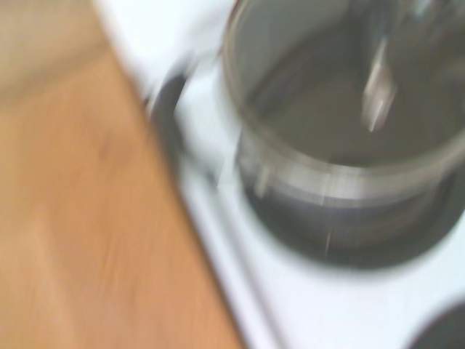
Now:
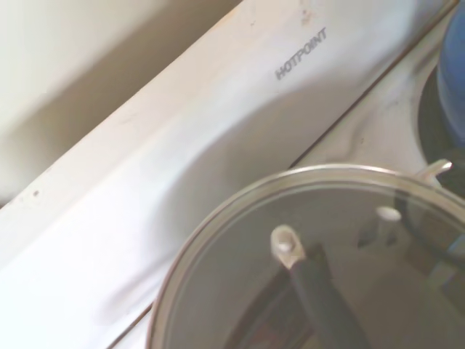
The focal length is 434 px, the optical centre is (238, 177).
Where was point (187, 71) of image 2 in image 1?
out of view
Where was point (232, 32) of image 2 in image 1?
out of view
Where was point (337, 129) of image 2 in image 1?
out of view
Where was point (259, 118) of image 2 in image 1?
out of view
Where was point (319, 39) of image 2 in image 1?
out of view
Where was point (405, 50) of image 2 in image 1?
out of view
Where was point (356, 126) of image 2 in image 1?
out of view
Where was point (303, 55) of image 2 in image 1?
out of view
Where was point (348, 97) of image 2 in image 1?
out of view
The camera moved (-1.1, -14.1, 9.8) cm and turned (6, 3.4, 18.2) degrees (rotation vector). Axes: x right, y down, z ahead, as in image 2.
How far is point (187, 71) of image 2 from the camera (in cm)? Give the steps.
Match in image 1: out of view, so can't triangulate
Depth by eye ≈ 24.1 cm
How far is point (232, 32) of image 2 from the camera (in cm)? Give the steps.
Match in image 1: out of view, so can't triangulate
Depth by eye ≈ 24.8 cm
